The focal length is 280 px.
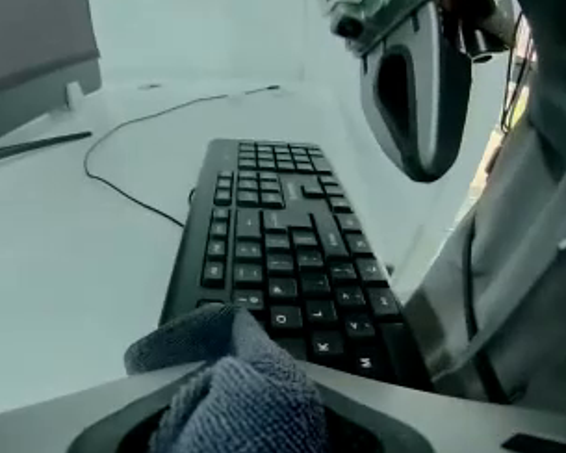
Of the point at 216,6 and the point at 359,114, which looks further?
the point at 359,114

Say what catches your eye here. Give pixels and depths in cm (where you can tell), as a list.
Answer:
- bunched blue-grey cloth [236, 437]
- black keyboard [279, 244]: 18.6 cm

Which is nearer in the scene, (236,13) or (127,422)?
(127,422)

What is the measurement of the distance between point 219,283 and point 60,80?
60.3 cm

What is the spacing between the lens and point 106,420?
5.8 cm

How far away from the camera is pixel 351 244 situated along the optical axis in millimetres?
194

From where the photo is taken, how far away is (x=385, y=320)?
0.486 feet

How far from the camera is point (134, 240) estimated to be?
8.06 inches

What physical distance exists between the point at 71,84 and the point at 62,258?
52.0 cm

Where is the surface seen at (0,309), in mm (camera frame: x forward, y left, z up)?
(133, 195, -60)

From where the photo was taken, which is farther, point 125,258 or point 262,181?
point 262,181

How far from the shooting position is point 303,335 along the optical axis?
0.463 feet

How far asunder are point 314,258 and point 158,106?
18.99 inches

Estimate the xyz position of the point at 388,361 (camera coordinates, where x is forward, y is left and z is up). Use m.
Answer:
(0.135, -0.056, -0.068)

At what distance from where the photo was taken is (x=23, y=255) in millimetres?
173

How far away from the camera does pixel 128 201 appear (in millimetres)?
244

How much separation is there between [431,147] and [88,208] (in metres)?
0.285

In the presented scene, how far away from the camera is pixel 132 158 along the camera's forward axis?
0.312 m
